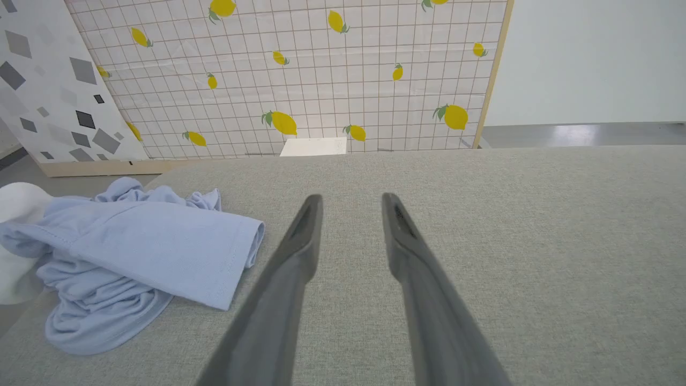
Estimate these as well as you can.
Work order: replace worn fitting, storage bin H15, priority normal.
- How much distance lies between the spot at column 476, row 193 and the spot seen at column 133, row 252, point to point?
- Approximately 14.0 inches
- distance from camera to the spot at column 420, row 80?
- Approximately 32.8 inches
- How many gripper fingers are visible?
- Two
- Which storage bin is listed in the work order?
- H15
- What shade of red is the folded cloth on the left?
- The cloth on the left is not red; it is light blue.
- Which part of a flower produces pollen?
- The anther
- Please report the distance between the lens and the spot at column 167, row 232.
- Approximately 8.9 inches
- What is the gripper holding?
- Nothing
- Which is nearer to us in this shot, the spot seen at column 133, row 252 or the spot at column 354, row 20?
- The spot seen at column 133, row 252
